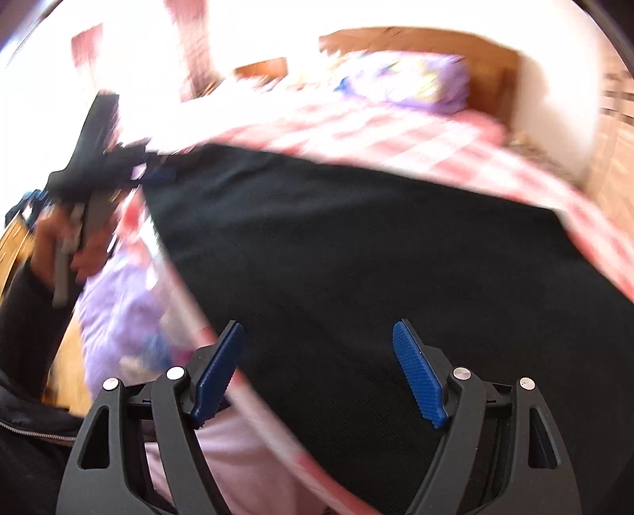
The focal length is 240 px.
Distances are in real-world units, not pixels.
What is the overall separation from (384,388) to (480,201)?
0.657 ft

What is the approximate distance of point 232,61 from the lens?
8.750 feet

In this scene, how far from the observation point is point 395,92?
961mm

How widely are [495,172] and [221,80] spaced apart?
447.8 cm

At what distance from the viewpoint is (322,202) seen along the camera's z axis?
23.9 centimetres

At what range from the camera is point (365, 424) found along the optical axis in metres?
0.12

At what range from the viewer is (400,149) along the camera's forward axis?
1.147 ft

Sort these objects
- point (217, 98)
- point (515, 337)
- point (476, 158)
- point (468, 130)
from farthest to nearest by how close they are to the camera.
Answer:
1. point (217, 98)
2. point (468, 130)
3. point (476, 158)
4. point (515, 337)

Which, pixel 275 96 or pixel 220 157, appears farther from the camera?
pixel 275 96

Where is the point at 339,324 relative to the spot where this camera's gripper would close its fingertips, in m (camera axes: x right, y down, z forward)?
(0.013, 0.005, 0.031)

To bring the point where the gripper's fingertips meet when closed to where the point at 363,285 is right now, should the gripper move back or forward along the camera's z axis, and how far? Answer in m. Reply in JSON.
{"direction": "forward", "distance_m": 0.050}

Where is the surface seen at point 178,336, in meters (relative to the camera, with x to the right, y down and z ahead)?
(-0.176, 0.092, 0.261)

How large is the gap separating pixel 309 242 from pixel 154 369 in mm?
253

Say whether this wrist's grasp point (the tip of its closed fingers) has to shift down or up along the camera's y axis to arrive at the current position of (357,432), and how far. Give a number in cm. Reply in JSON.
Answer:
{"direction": "down", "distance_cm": 5.9}

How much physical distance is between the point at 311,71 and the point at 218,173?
160.3 centimetres

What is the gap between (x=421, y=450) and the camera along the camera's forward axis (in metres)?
0.10

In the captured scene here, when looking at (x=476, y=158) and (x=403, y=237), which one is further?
(x=476, y=158)

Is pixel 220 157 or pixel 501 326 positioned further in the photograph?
pixel 220 157

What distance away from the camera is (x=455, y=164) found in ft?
1.03

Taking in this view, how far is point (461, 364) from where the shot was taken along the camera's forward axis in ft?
0.42

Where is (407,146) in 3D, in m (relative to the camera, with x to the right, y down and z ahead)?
(0.149, -0.195, 0.358)

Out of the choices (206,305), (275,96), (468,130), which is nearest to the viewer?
(206,305)

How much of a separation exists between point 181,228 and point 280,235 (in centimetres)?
12.7

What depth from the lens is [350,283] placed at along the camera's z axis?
7.16 inches

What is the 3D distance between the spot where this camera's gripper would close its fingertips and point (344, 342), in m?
0.03

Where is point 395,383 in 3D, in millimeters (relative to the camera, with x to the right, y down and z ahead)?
(46, 72, 128)

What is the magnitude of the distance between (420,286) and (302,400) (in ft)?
0.38
